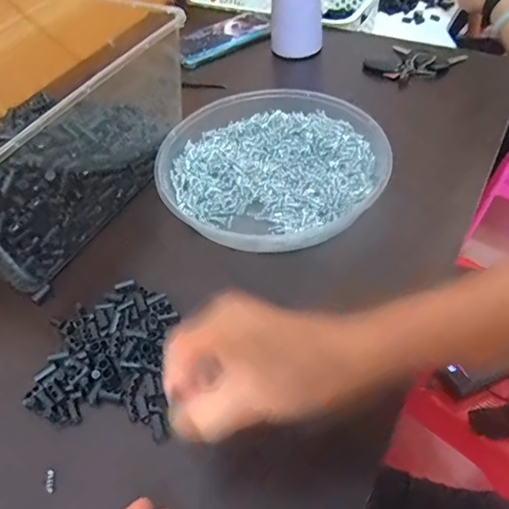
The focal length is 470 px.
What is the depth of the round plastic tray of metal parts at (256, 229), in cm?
49.8
